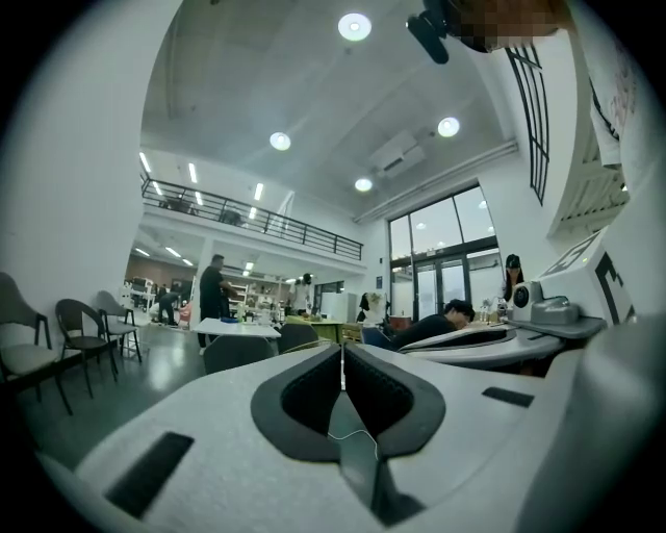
Q: Determine the distance from the spot at (310, 173) to the spot at (348, 195).
(A) 7.53m
(B) 3.60m
(C) 1.72m
A: (C)
Q: I'd like the distance from the camera to the spot at (348, 195).
(A) 4.10m
(B) 2.81m
(C) 5.98m
A: (C)
Q: Is the spot at (310, 173) more than 12m from where the picture was taken?
(A) Yes
(B) No
A: (B)
Q: How far away from the viewer does the spot at (336, 165) sit?
(A) 3.06m
(B) 4.72m
A: (B)
Q: For the log: distance between the spot at (420, 202) and the spot at (336, 165)?
(A) 4.56m
(B) 3.05m
A: (B)
